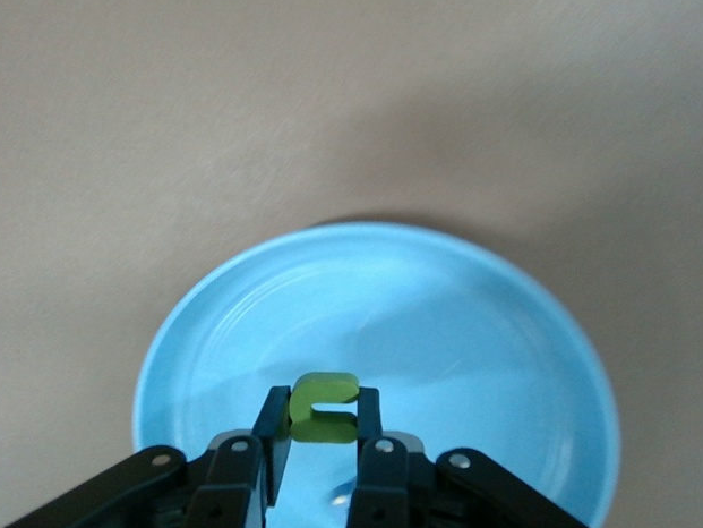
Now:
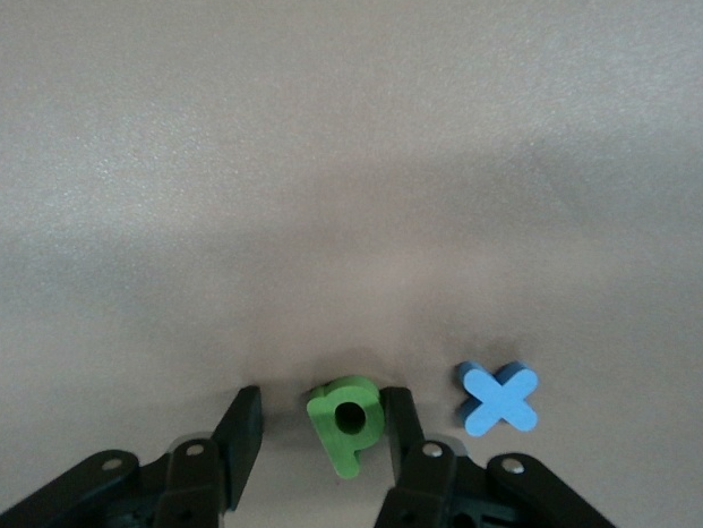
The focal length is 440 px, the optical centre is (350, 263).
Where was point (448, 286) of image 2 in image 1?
out of view
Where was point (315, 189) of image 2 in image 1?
out of view
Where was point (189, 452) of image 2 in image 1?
on the gripper
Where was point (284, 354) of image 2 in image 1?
out of view
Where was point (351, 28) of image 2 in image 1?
out of view
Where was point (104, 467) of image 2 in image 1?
on the gripper
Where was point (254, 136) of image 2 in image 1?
out of view
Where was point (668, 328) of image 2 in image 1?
out of view
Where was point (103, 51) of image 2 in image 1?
out of view
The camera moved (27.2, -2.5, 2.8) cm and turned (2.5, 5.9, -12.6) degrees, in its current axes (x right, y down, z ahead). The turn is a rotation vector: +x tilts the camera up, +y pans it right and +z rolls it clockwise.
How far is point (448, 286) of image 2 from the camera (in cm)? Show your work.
In image 1: out of view, so can't triangulate
Depth ≈ 14.5 cm
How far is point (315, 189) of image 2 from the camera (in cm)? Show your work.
In image 1: out of view, so can't triangulate
Depth ≈ 14.1 cm
